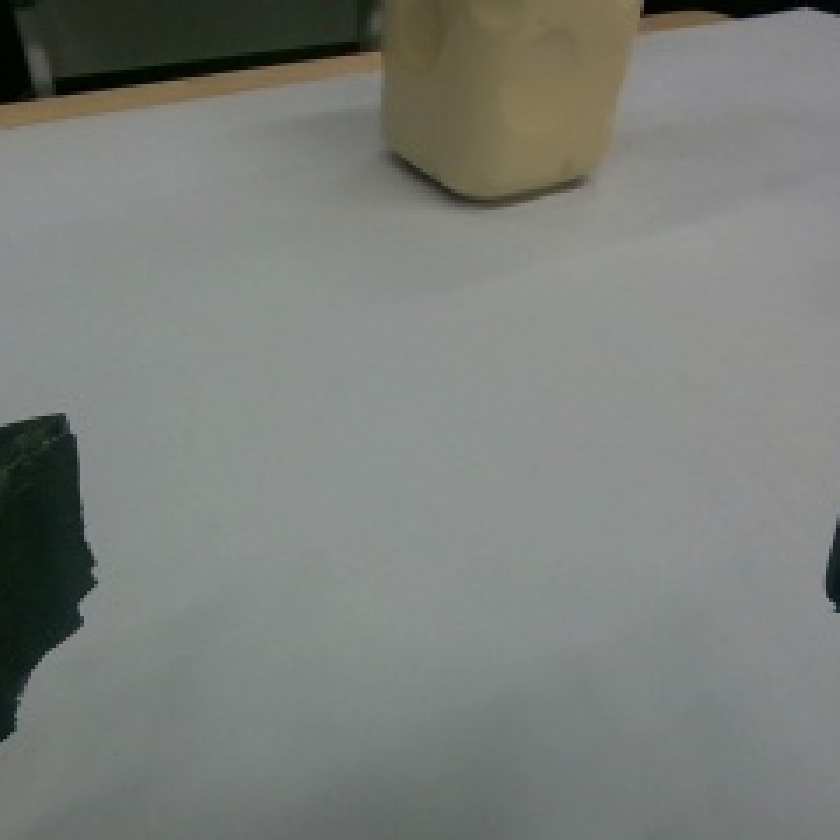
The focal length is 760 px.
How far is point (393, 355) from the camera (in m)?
0.24
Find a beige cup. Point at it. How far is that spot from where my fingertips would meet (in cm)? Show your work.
Where the fingertips would meet: at (454, 464), depth: about 11.2 cm
Beige cup: at (505, 68), depth: about 27.4 cm
Ahead = object depth - fingertip depth = 27.4 - 11.2 = 16.2 cm
Right of the fingertips: about 3.4 cm
Down from the fingertips: about -13.4 cm
Straight-line distance = sqrt(ahead^2 + right^2 + down^2) = sqrt(16.2^2 + 3.4^2 + (-13.4)^2) = 21.3 cm
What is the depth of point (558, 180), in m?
0.32
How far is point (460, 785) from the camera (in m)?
0.14
